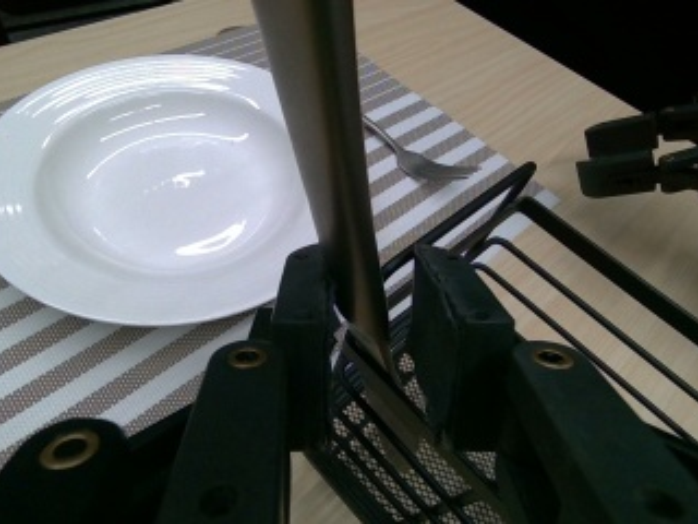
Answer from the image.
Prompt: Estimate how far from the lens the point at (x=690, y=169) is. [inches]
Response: approx. 10.2 in

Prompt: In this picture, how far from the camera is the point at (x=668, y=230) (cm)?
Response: approx. 35.1 cm

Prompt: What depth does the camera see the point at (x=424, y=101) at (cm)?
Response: approx. 40.0 cm

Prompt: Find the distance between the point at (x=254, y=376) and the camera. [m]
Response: approx. 0.066 m

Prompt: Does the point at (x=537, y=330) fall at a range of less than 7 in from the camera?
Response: no

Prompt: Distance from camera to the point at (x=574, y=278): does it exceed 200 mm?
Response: yes

